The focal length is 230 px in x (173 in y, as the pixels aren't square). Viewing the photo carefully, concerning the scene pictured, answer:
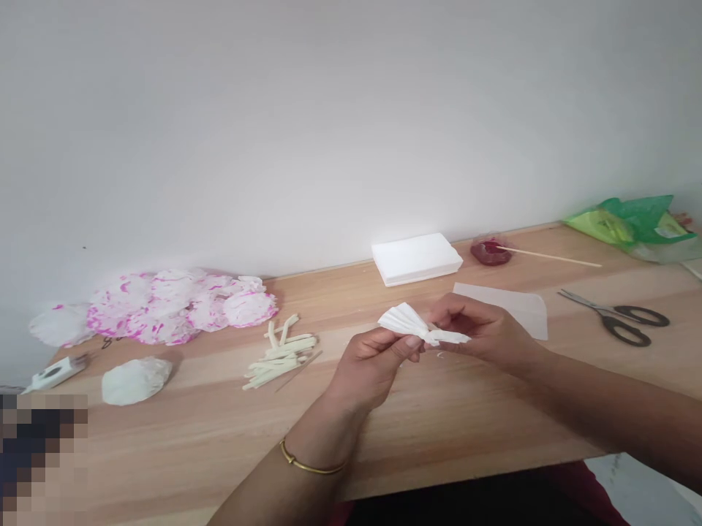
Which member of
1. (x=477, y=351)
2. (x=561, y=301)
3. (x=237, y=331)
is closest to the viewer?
(x=477, y=351)

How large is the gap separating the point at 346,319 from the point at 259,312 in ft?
0.48

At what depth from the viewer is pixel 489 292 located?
36.9 centimetres

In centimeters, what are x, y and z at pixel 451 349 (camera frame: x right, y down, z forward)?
(9.7, 11.0, 21.7)

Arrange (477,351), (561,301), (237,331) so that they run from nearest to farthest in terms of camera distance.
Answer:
(477,351)
(561,301)
(237,331)

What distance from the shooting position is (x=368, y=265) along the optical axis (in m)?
0.46

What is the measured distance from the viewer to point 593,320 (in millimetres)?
307

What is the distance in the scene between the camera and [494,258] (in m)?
0.39

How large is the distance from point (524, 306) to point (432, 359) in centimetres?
17.8

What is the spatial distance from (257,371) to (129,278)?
29.1cm

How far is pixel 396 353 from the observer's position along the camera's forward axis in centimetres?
22.8

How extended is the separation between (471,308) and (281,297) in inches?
13.36

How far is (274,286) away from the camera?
1.545 feet

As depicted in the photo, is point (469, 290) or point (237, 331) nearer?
point (469, 290)

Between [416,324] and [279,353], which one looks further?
[279,353]

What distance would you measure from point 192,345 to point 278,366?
18.7cm

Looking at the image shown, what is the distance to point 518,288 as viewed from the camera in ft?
1.19

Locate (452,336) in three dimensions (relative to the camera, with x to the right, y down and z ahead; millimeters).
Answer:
(87, 82, 193)

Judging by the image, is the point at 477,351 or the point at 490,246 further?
the point at 490,246

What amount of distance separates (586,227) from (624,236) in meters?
0.05

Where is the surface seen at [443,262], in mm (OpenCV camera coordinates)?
(153, -1, 374)

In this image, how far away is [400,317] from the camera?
0.24 m

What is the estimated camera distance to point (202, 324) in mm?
405
